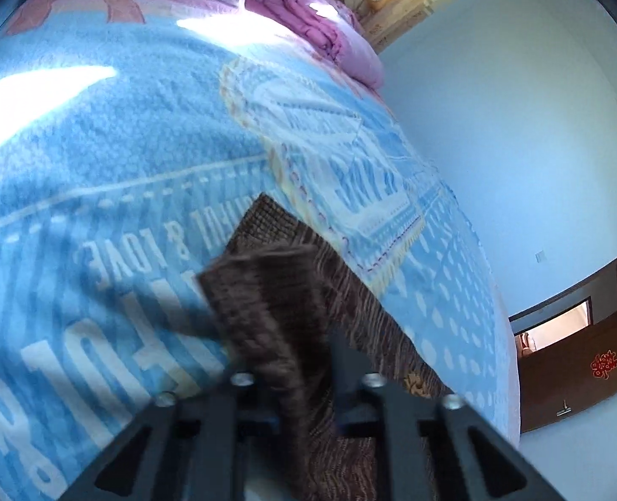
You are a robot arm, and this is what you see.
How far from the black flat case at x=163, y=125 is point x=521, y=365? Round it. The camera can't see the black flat case from here.
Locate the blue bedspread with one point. x=105, y=179
